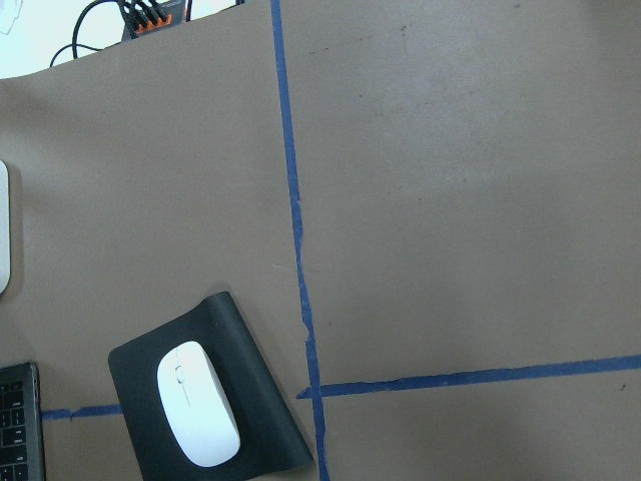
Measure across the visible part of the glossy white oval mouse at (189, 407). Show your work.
Physical size: about 6.1 cm
Endpoints: (166, 417), (225, 394)
Size in the image = sqrt((225 - 166)^2 + (417 - 394)^2) = 63 px
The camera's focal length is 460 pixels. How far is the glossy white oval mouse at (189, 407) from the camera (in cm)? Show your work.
Depth = focal length * physical size / size in the image = 460 * 6.1 / 63 = 44.5 cm
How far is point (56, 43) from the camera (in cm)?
67.9
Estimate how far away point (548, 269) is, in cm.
37.7
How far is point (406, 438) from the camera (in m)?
0.388
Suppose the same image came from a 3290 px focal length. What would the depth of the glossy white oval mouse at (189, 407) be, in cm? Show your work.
Depth = focal length * physical size / size in the image = 3290 * 6.1 / 63 = 318.6 cm
